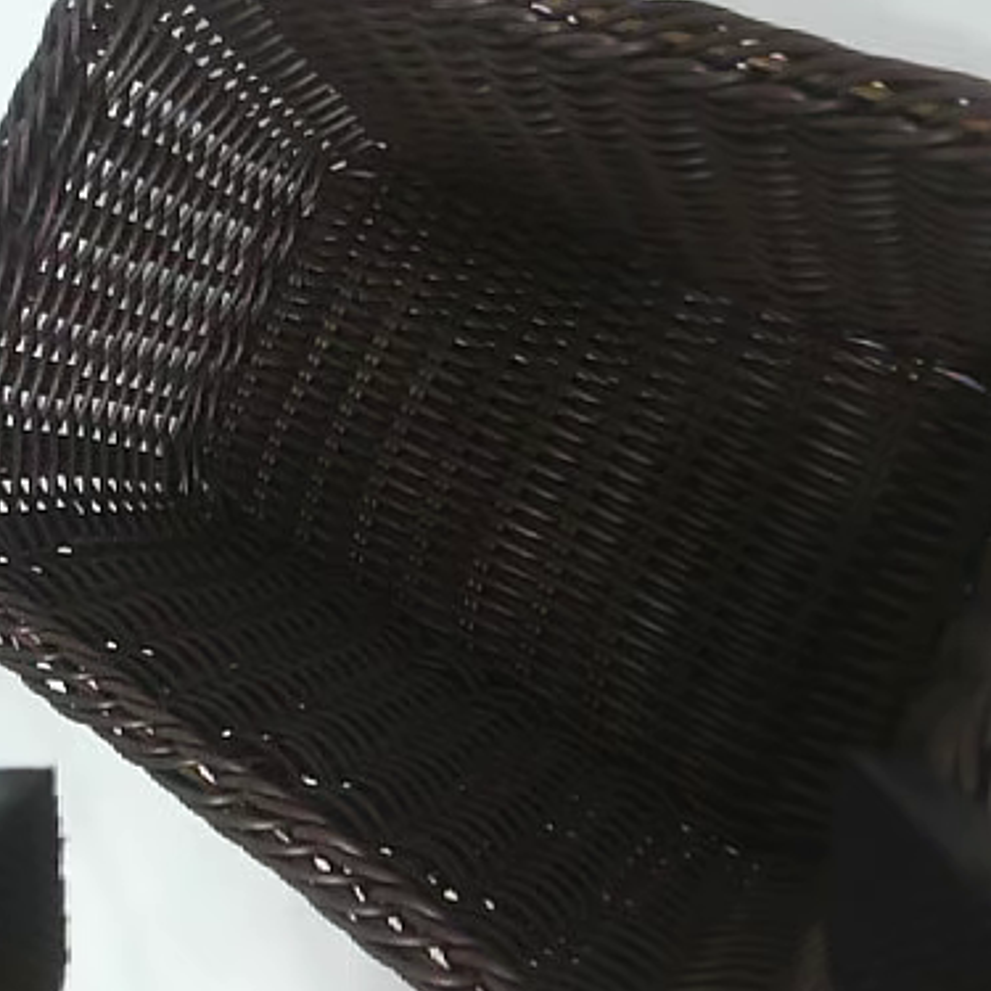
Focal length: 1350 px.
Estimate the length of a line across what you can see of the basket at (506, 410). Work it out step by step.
Actual span ≈ 19.3 cm
Edge pixels: (296, 883), (750, 23)
Span in the image = √((750 − 296)² + (883 − 23)²) = 972 px
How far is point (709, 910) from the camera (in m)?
0.290
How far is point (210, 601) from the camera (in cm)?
36.6
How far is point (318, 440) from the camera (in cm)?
40.2
